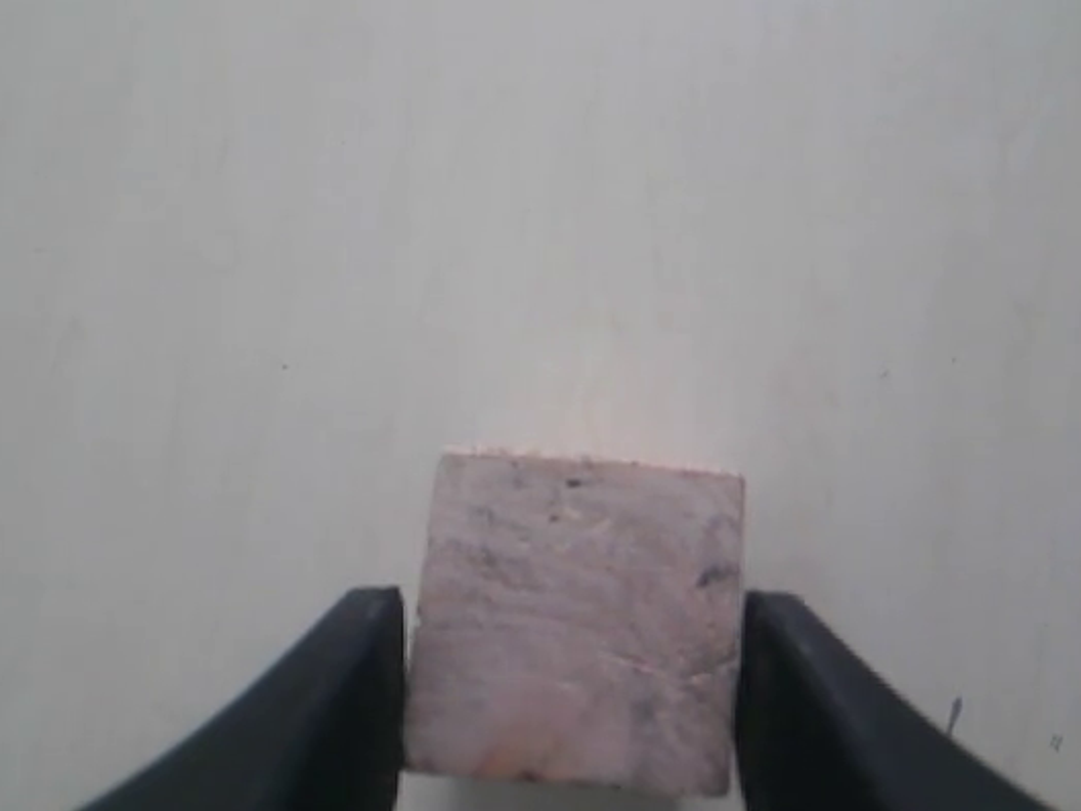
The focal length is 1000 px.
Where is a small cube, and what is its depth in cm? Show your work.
Position in the image: (578, 642)
Opposite edges: (420, 608), (738, 637)
Size in pixels = sqrt((738 - 420)^2 + (637 - 608)^2) = 319 px
True size: about 4.0 cm
Distance = focal length * true size / size in pixels = 1000 * 4.0 / 319 = 12.5 cm
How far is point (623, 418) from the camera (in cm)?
35.8
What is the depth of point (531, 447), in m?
0.359
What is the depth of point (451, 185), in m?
0.380
